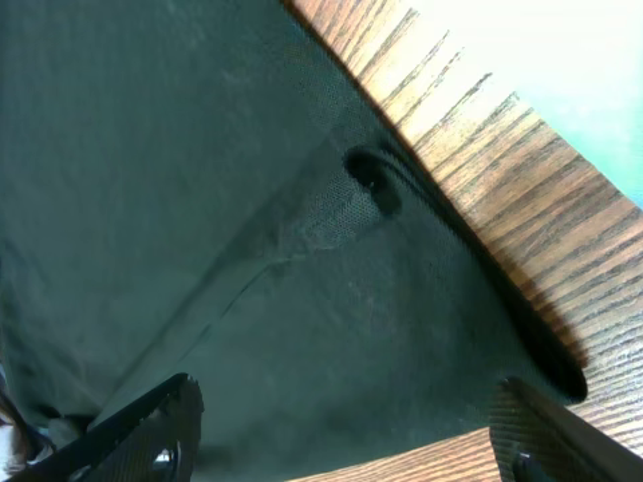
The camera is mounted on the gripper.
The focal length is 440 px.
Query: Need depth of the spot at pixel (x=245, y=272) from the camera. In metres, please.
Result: 0.21 m
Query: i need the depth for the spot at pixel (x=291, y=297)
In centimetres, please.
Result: 20 cm
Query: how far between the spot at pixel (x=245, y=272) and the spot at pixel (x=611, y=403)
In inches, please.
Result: 6 in
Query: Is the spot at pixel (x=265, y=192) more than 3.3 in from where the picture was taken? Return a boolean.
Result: true
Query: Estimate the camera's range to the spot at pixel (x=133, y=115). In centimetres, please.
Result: 22 cm
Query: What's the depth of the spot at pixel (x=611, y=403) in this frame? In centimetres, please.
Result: 13 cm
